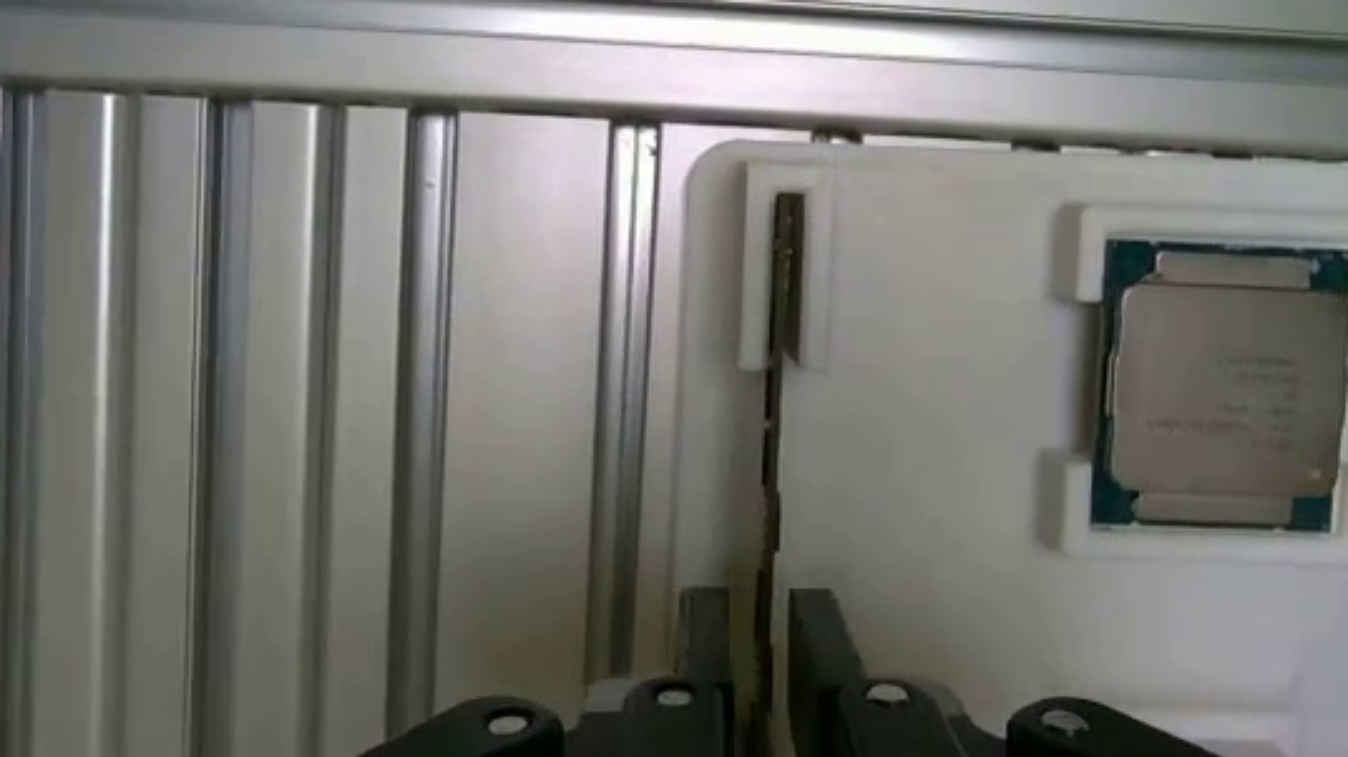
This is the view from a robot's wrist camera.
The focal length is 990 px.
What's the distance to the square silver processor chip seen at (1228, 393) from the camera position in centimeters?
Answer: Around 17.7cm.
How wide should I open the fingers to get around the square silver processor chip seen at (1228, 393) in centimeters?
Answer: Around 4.3cm.
